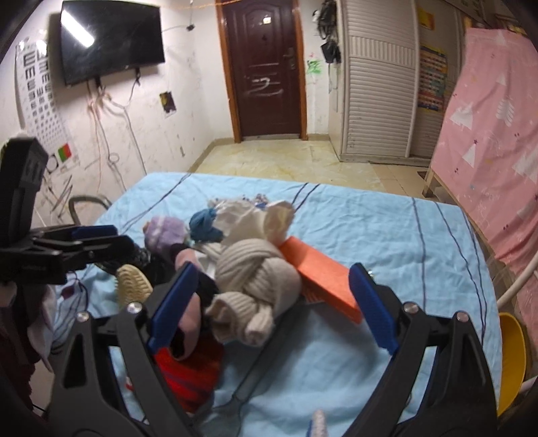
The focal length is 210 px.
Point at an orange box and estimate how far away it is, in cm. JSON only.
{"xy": [319, 279], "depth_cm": 13.9}
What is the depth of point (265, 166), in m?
1.943
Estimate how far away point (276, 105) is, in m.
2.212
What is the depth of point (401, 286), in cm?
15.7
